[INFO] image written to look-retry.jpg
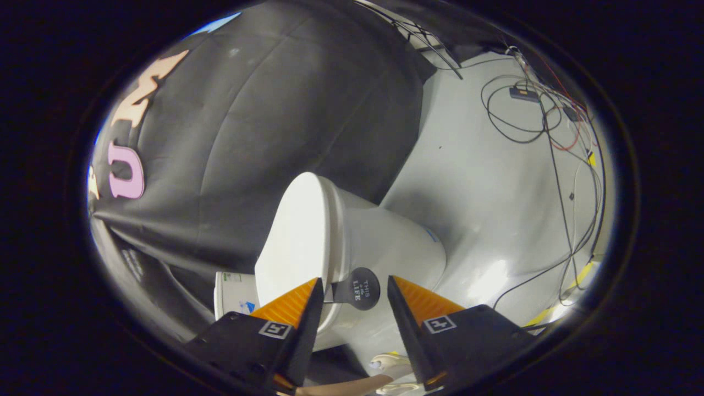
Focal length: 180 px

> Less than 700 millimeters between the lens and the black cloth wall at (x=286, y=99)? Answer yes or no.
Yes
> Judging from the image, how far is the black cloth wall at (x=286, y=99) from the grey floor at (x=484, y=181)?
Close to 447 millimeters.
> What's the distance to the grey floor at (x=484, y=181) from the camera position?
I'd say 259 millimeters.
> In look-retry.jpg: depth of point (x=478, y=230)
About 253 millimeters.
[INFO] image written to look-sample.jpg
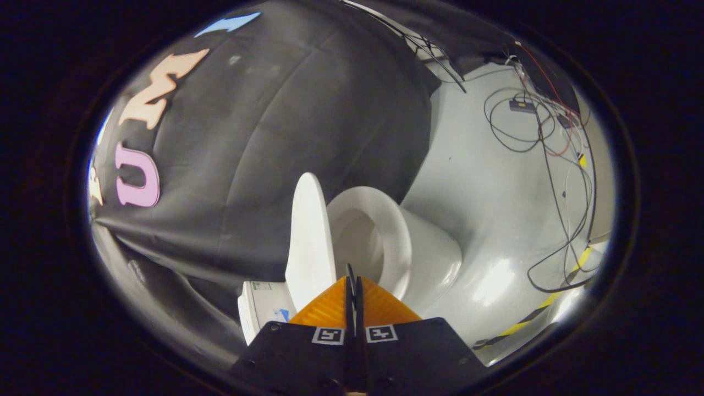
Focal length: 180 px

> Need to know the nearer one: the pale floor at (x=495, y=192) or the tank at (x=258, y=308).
The pale floor, I think.
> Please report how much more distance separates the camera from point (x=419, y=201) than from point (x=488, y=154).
It's 166 millimeters farther away.
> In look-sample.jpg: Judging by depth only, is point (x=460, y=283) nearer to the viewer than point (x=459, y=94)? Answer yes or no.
Yes
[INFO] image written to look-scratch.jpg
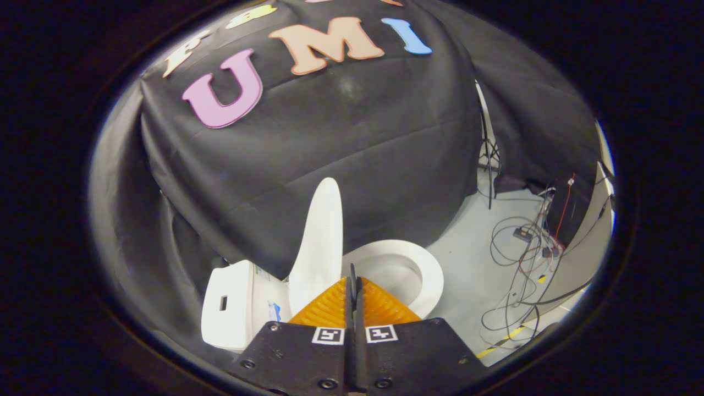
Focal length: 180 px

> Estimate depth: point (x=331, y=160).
That's 474 millimeters.
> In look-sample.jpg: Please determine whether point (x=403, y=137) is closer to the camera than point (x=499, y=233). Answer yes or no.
No
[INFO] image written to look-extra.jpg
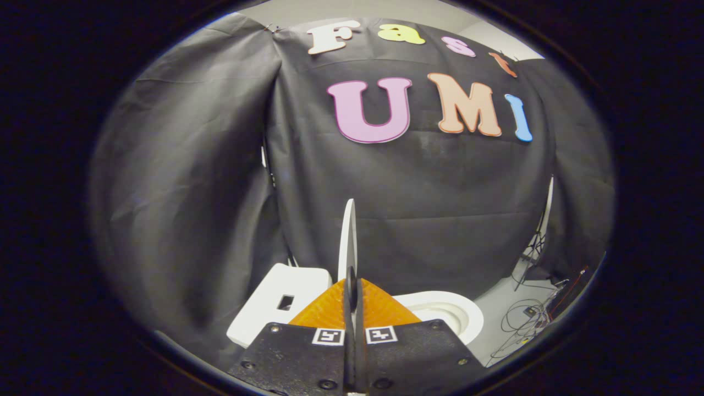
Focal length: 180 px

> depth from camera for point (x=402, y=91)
About 503 millimeters.
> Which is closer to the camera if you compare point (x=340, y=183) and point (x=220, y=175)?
Going with point (x=220, y=175).
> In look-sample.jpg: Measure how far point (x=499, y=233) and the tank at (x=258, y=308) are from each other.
~662 millimeters
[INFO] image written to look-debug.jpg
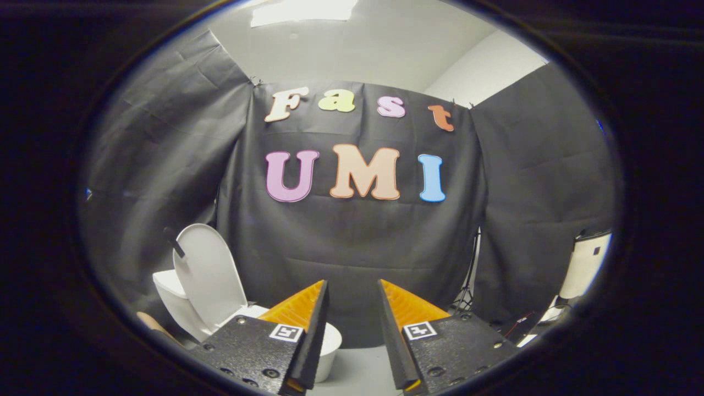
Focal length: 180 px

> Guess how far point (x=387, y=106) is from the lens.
Around 891 millimeters.
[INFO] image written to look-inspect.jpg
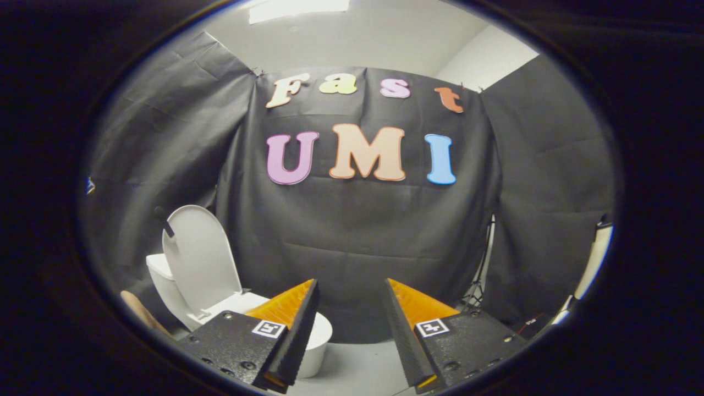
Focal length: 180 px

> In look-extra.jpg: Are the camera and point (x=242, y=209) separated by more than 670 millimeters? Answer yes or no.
No
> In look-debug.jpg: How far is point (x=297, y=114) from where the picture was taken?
Looks like 837 millimeters.
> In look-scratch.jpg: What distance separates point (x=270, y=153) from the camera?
About 415 millimeters from the camera.
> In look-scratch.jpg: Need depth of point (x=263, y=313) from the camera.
Somewhere near 355 millimeters.
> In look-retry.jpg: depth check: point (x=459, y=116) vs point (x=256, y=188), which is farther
The more distant is point (x=256, y=188).
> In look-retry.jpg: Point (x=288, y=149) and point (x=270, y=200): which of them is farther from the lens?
I think point (x=270, y=200).
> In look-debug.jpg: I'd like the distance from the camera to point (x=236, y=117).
It's about 748 millimeters away.
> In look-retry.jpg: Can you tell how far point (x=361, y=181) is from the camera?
Maybe 484 millimeters.
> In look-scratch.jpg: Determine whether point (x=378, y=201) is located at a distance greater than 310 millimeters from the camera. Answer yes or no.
Yes
